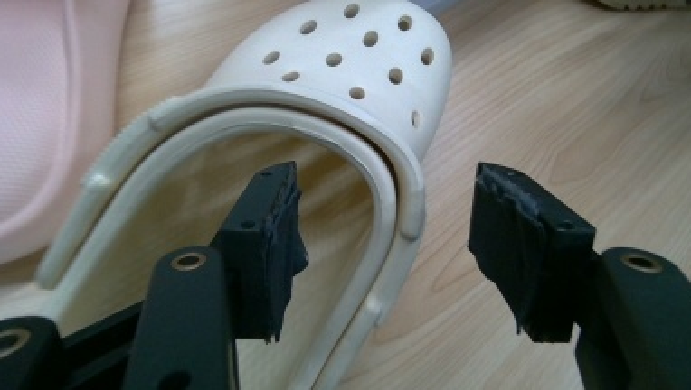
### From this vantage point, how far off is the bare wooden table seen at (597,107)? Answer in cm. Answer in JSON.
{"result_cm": 27.6}

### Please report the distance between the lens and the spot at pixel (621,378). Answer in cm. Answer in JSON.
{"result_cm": 6.1}

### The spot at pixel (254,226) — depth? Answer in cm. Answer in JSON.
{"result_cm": 7.7}

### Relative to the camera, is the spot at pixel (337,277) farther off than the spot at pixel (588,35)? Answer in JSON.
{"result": false}

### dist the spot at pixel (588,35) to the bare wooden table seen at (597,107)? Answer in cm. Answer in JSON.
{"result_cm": 7.5}

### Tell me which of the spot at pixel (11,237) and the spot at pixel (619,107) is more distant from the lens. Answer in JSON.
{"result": "spot at pixel (619,107)"}

